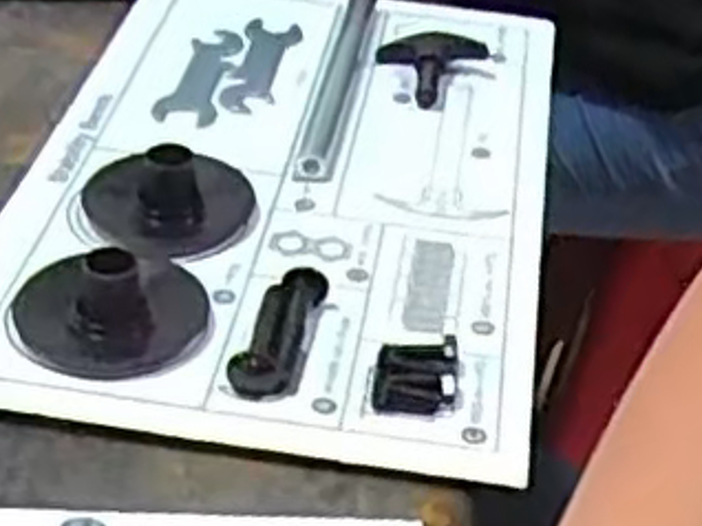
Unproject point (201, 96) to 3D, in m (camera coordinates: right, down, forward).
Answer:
(-0.074, -0.082, 0.668)

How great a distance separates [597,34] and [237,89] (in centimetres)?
31.8

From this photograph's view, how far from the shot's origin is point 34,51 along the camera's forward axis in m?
0.697

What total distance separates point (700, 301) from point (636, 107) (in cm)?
60.3

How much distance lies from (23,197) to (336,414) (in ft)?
0.605

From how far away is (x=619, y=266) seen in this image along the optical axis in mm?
1110

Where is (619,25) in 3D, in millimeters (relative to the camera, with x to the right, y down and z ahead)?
(180, -159, 892)

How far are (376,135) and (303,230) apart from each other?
8.1 cm

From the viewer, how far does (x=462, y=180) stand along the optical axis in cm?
62.1

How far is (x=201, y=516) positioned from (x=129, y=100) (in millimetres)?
276

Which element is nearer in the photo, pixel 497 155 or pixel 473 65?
pixel 497 155

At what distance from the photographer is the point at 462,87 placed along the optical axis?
2.253ft

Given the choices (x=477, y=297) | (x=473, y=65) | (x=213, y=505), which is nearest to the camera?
(x=213, y=505)

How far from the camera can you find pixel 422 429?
0.480 meters

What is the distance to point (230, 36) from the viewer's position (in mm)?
721

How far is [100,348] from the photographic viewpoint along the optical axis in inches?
19.68

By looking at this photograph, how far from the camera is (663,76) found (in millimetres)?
926

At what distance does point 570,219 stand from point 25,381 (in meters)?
0.550

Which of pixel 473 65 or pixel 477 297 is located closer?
pixel 477 297

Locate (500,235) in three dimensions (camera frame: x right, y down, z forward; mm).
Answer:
(65, -12, 587)

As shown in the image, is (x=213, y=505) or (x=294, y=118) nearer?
(x=213, y=505)

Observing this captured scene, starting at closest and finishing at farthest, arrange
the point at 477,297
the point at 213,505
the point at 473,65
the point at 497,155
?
the point at 213,505 < the point at 477,297 < the point at 497,155 < the point at 473,65

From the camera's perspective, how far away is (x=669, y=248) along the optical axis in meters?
1.115
